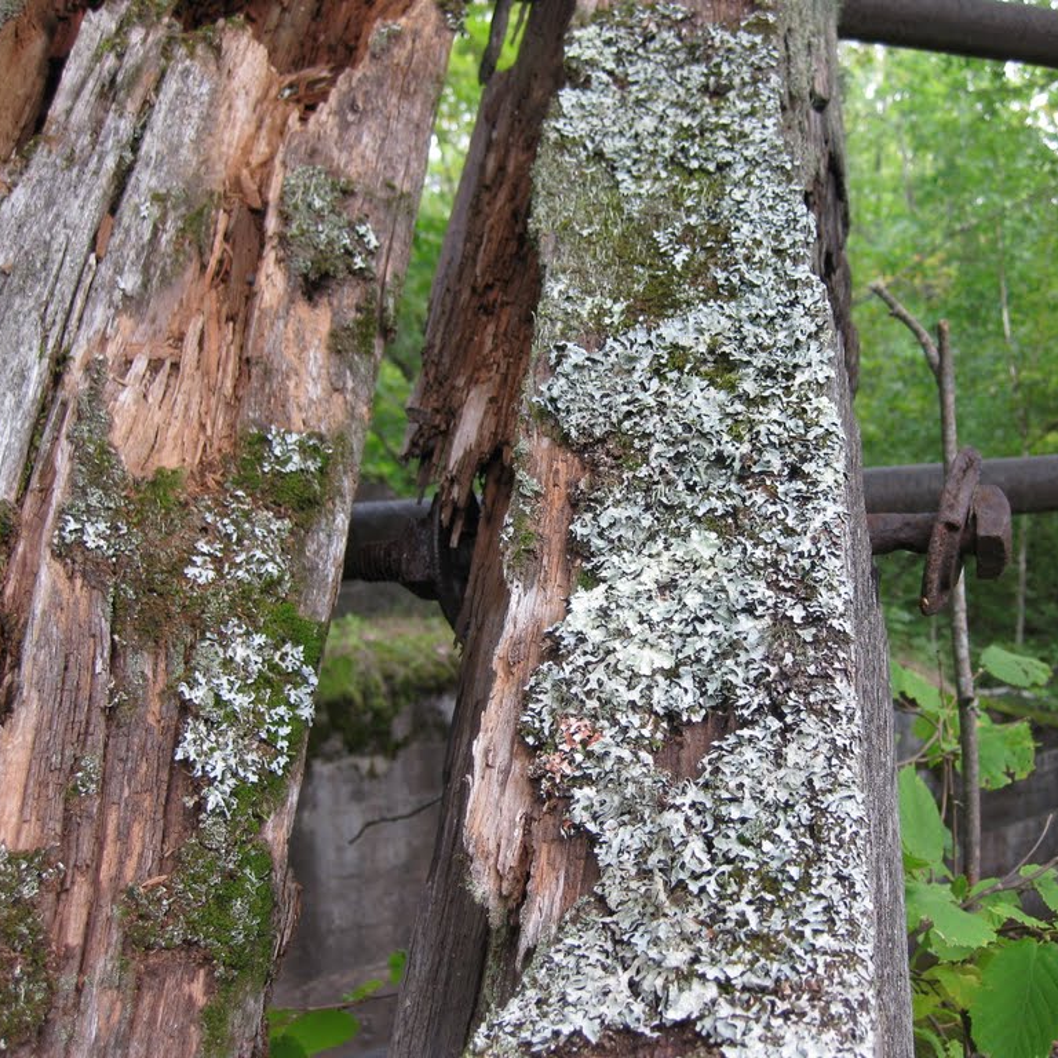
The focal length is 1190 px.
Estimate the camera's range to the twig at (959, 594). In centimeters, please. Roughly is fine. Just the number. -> 88
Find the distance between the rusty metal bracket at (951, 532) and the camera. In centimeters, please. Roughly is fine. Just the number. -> 60
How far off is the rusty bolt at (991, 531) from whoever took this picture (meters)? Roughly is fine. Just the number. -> 0.60
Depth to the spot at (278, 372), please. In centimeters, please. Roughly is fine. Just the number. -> 61
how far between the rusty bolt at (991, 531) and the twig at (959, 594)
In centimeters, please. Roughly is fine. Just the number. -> 30
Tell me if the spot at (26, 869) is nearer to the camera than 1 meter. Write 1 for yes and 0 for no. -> 1
